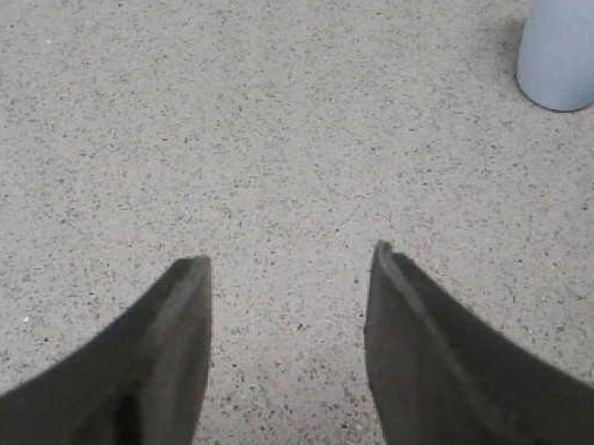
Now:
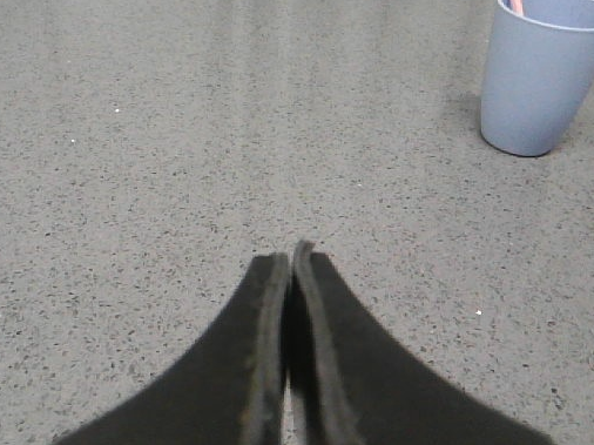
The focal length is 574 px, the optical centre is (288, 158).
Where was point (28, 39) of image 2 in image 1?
out of view
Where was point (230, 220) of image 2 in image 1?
[244, 201]
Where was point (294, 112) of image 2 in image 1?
[312, 50]
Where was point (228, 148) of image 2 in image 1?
[241, 104]
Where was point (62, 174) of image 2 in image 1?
[71, 142]
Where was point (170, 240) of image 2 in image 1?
[184, 227]
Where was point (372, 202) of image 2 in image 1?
[391, 177]
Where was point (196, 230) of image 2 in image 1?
[210, 215]
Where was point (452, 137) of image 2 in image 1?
[484, 85]
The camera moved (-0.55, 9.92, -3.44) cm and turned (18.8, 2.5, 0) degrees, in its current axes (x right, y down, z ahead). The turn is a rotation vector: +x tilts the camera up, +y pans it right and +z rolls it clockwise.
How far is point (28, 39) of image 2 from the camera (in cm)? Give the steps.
In image 1: out of view, so can't triangulate
Depth: about 55.7 cm
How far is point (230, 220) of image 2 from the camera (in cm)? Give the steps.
In image 1: (244, 201)
Lens distortion: small
With the camera's turn undone = (244, 201) rotated by (-18.8, -2.5, 0) degrees = (214, 403)
Shift in y = 403 - 220 = 183 px
Pixels from centre = 403 - 158 = 245 px
Depth = (focal length * move down - pixels from centre * move ahead) / shift = (574 * 9.92 - 245 * (-3.44)) / 183 = (5694.08 - (-842.8)) / 183 = 6536.88 / 183 = 35.7 cm
